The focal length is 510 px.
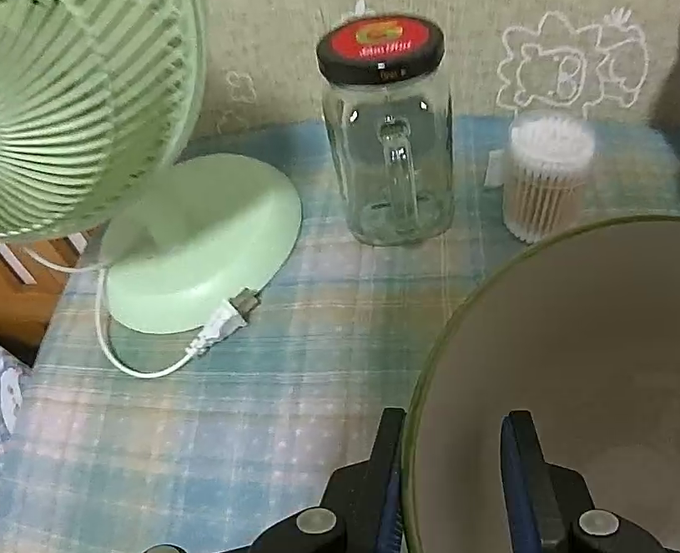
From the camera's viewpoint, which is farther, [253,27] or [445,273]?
[253,27]

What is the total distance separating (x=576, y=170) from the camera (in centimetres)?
27.9

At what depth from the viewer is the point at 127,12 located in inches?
6.25

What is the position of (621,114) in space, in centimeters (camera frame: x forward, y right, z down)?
(38.3, 23.9, -14.5)

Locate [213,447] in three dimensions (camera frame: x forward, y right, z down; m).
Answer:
(0.286, -0.078, 0.098)

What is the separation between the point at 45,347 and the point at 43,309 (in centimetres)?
41.4

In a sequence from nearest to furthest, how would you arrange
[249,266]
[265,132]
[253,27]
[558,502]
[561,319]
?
[558,502] → [561,319] → [249,266] → [253,27] → [265,132]

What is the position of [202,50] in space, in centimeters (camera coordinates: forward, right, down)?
(19.7, -6.2, -9.3)

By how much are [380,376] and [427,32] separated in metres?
0.198

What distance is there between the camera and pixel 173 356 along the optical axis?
0.330 m

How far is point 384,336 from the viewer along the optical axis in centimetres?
31.0

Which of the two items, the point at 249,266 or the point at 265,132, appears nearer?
the point at 249,266

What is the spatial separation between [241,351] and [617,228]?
25.4 centimetres

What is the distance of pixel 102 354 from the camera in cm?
34.4

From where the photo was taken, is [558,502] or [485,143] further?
[485,143]

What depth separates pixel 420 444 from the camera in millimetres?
100

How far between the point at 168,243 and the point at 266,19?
187 millimetres

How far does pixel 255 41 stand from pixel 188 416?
288 millimetres

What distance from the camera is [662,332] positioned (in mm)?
126

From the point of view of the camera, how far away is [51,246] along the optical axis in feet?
1.900

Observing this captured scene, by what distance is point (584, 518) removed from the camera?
0.234 feet

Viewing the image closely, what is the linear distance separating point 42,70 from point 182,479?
0.736 feet

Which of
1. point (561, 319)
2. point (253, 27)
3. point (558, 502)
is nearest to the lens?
point (558, 502)
